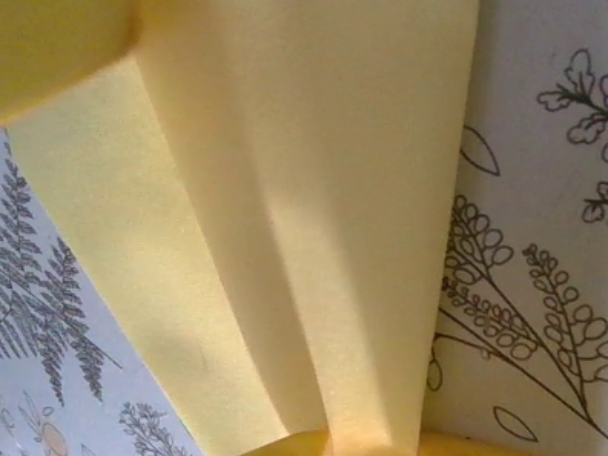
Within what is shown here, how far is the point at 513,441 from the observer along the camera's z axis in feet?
0.256

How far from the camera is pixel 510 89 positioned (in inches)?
2.53

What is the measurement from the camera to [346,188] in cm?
7.8

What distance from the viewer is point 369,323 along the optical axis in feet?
0.274

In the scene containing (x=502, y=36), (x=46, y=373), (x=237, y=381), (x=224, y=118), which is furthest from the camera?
(x=46, y=373)

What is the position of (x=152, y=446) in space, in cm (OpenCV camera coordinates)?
(-3.4, 4.9, 13.8)

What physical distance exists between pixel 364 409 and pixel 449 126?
4.4 centimetres

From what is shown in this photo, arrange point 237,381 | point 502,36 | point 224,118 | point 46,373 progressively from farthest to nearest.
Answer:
point 46,373
point 237,381
point 224,118
point 502,36

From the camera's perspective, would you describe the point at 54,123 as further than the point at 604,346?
Yes

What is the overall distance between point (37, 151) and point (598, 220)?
0.107 meters

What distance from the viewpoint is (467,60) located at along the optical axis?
6.6 cm

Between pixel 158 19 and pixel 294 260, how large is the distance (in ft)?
0.124

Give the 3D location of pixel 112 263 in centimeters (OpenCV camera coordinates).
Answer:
(-3.7, 0.7, 12.2)

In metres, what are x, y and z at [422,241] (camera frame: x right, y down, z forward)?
(0.015, 0.002, 0.076)

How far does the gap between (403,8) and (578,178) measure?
0.027 meters

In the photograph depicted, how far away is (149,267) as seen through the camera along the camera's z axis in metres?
0.114

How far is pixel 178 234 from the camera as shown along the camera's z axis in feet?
0.346

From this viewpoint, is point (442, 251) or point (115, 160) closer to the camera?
point (442, 251)

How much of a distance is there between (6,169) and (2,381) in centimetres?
7.2

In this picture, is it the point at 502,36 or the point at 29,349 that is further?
the point at 29,349

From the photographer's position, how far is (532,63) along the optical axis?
6.2cm

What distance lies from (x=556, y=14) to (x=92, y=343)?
0.118 metres

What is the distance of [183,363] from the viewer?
0.117 meters
